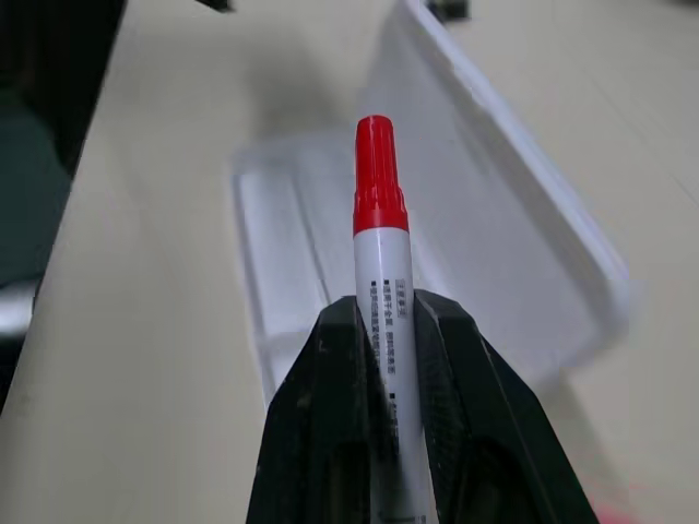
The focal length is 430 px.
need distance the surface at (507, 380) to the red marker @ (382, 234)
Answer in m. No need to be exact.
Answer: It comes to 0.04 m.
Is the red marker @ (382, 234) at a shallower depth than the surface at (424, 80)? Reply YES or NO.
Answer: YES
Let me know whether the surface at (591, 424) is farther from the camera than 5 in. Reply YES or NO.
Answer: YES
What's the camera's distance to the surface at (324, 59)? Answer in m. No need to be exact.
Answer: Looks like 0.33 m.
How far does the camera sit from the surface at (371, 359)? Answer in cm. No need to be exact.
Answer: That's 8 cm.
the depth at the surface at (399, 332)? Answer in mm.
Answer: Depth: 87 mm.
